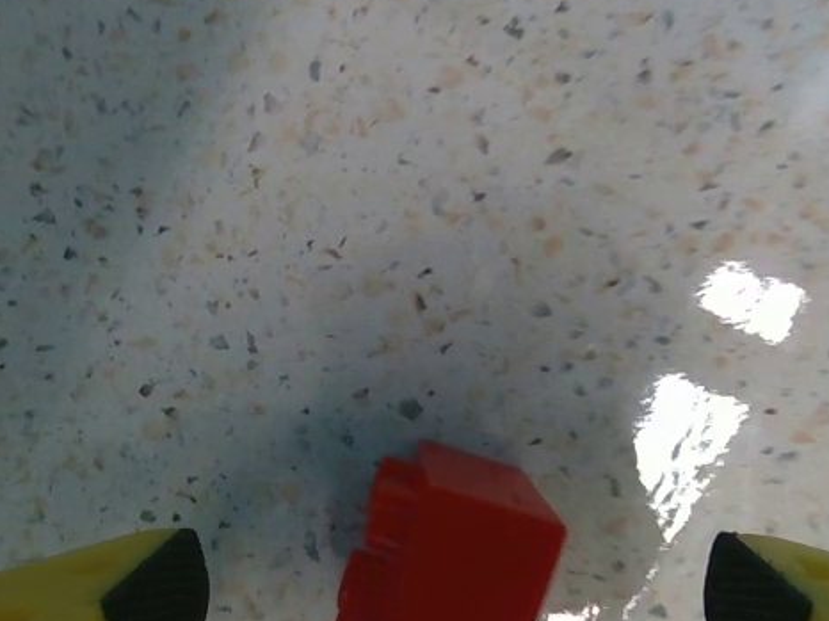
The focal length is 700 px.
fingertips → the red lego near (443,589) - 6 millimeters
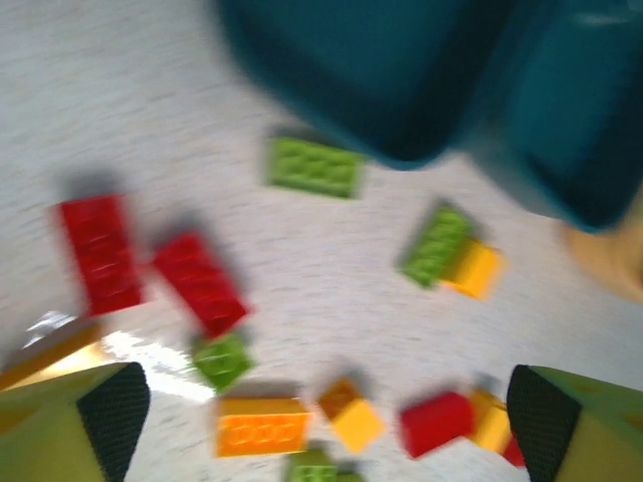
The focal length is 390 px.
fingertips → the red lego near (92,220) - 173 millimeters
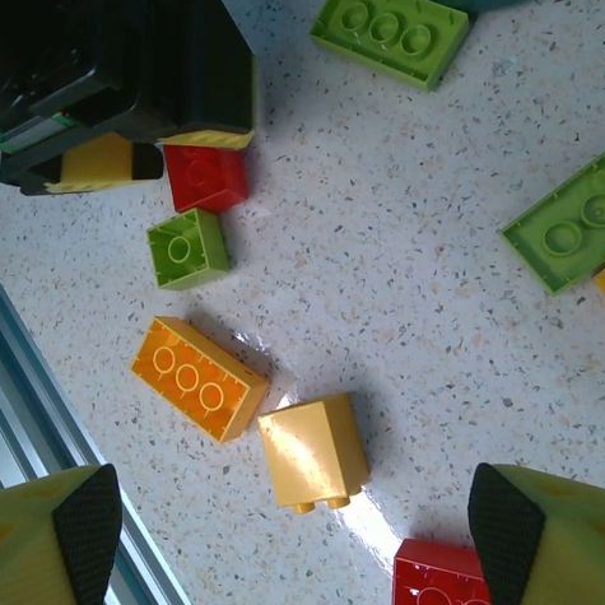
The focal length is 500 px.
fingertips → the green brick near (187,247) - 177 millimeters
